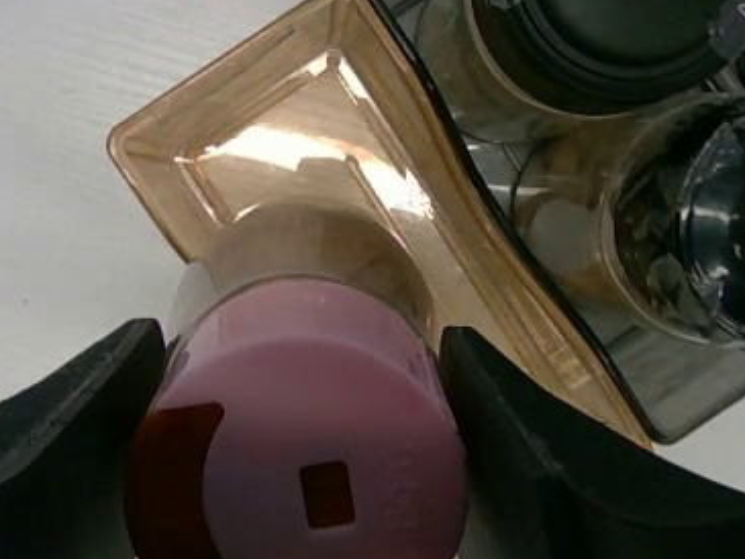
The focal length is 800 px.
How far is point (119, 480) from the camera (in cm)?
11.8
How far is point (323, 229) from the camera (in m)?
0.155
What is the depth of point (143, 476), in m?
0.106
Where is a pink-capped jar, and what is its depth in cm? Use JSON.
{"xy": [296, 480], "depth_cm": 10.6}
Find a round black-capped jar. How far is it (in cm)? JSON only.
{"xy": [541, 33], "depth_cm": 16.8}
